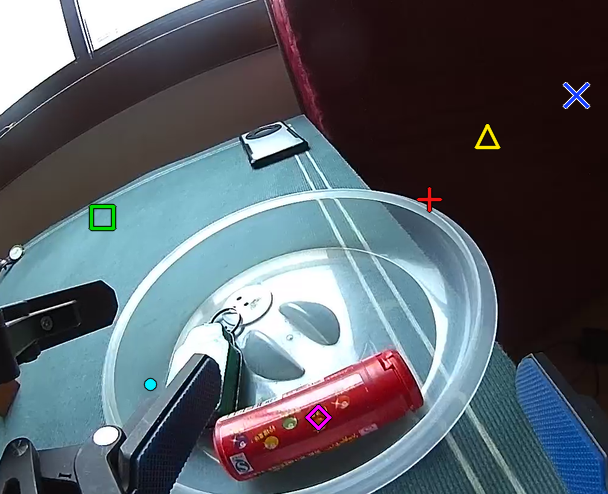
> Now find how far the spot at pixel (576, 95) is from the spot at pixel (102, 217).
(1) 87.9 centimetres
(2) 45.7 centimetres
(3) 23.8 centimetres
1
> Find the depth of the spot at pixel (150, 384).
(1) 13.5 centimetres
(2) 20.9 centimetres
2
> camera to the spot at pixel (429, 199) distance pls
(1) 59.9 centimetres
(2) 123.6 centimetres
1
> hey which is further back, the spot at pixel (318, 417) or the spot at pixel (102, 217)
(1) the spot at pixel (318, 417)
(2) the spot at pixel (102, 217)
2
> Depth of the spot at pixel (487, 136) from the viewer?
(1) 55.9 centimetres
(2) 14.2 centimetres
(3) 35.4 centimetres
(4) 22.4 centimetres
1
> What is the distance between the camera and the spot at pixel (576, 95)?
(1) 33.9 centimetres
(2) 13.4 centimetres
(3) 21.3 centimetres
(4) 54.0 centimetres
4
